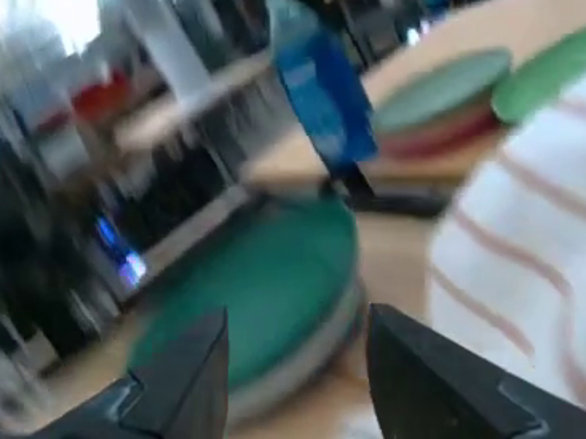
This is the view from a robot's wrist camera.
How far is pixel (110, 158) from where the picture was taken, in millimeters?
3119 millimeters
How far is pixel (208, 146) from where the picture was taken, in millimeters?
3303 millimeters
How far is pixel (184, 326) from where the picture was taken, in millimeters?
536 millimeters
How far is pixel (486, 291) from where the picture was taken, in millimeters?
232 millimeters
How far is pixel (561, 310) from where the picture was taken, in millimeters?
183 millimeters
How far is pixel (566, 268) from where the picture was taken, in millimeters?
197 millimeters
